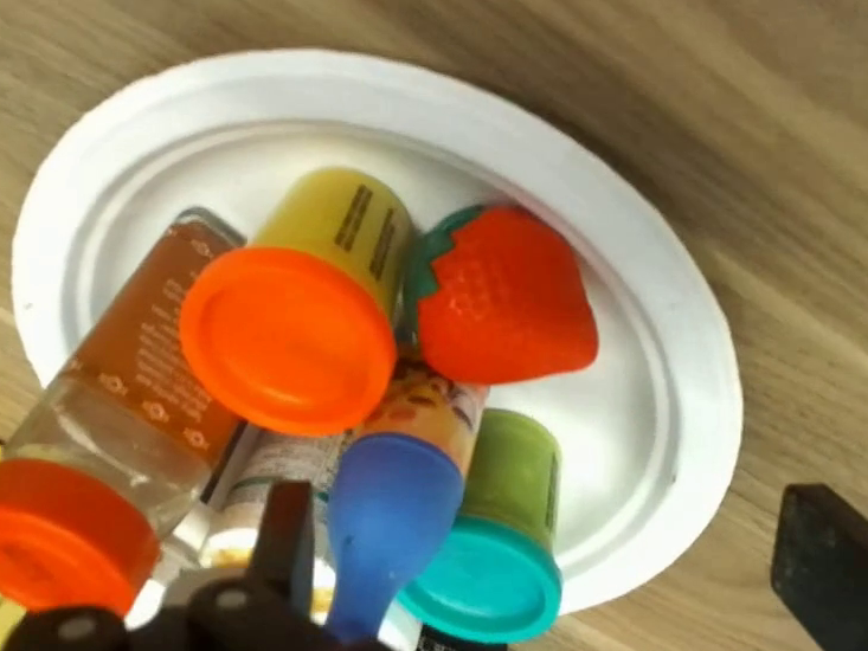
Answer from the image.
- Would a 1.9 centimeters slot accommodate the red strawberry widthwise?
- No
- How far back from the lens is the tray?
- ~20.9 centimeters
